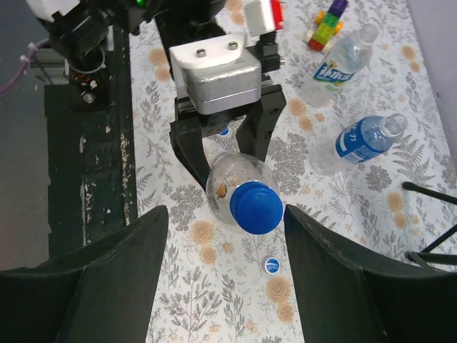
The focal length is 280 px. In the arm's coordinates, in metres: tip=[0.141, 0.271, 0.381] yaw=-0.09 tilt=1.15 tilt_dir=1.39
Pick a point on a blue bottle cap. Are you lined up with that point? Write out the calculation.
Blue bottle cap: pixel (272, 266)
Where the gripper would land, going straight down: (188, 238)
Offset right in the image ~ 0.150 m
Offset up in the image ~ -0.047 m
Image right, in the arm's axes = (cos(yaw), sin(yaw)) = (cos(-0.09), sin(-0.09)) = (0.996, -0.090)
Image up, in the arm's axes = (-sin(yaw), cos(yaw)) = (0.090, 0.996)
Move = offset right * image right + offset up * image up = 0.150 * (0.996, -0.090) + (-0.047) * (0.090, 0.996) = (0.145, -0.060) m
Target = tip + move = (0.141, 0.271) + (0.145, -0.060) = (0.286, 0.211) m
Distance to move = sqrt(0.145**2 + (-0.060)**2) = 0.157 m
Lined up (within 0.02 m)? 0.157 >= 0.02, so no
